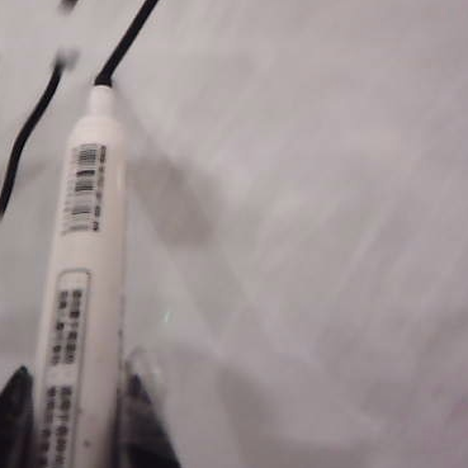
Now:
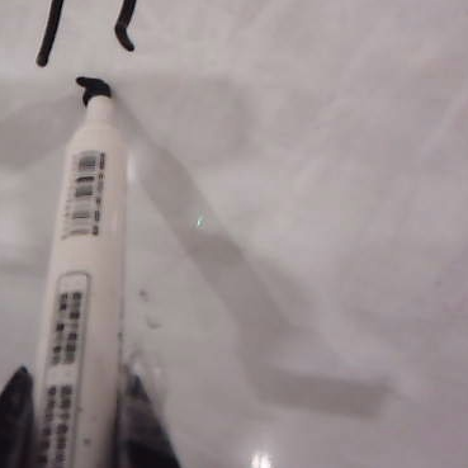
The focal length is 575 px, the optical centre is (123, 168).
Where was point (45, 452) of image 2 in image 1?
on the gripper
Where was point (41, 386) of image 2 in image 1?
on the gripper
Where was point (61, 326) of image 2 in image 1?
on the gripper
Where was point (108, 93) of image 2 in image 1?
hidden
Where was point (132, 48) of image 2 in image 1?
hidden
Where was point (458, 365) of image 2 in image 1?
out of view
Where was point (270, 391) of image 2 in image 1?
out of view
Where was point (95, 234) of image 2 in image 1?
moved
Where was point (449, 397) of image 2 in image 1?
out of view
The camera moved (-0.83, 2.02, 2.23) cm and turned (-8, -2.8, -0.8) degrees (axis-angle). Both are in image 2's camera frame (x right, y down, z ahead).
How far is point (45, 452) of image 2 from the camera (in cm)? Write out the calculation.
In image 1: it moves with the camera, so can't triangulate
Depth by eye ~ 8.3 cm
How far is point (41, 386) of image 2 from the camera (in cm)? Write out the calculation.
In image 1: it moves with the camera, so can't triangulate
Depth by eye ~ 9.2 cm
